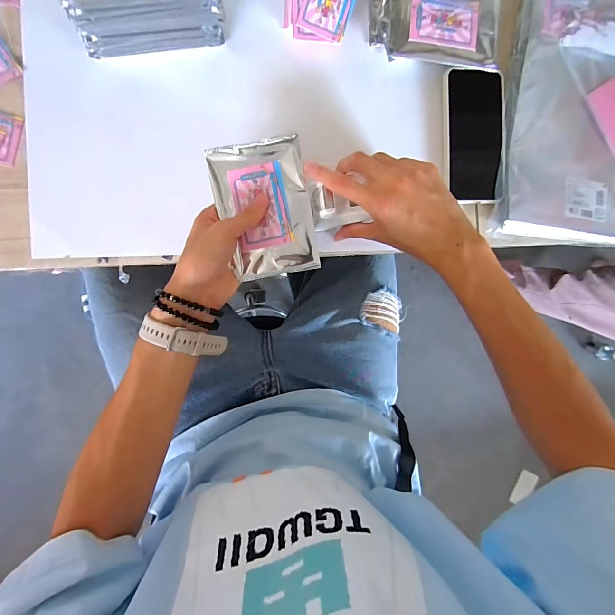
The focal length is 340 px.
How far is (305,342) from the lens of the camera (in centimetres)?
48.9

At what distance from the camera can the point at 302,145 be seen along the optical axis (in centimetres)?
38.2

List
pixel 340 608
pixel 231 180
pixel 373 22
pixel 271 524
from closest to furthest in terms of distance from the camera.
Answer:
pixel 340 608
pixel 271 524
pixel 231 180
pixel 373 22

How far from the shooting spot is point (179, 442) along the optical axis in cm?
42.7

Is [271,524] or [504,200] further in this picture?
[504,200]

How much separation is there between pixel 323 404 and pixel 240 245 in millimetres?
239

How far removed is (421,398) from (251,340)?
3.454ft

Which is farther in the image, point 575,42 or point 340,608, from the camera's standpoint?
point 575,42

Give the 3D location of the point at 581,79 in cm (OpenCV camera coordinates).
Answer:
(34.7, -29.1, 42.4)

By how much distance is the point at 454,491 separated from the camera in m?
1.249

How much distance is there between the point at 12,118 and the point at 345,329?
463 millimetres

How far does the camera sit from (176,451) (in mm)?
428

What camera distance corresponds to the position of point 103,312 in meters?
0.535

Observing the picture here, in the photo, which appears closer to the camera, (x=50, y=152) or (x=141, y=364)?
(x=141, y=364)

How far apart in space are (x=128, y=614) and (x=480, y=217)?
51.6 cm

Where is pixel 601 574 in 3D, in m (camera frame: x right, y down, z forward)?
(0.186, 0.168, 0.232)

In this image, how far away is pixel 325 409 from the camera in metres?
0.464

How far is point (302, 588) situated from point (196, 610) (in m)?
0.080

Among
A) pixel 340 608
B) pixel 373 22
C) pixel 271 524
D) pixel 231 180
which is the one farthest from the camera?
pixel 373 22

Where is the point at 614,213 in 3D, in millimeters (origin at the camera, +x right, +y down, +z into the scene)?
(410, -127, 458)

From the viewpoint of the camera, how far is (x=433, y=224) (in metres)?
0.328

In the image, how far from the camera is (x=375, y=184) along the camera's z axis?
1.076ft

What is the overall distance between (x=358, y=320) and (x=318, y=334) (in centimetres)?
6.1
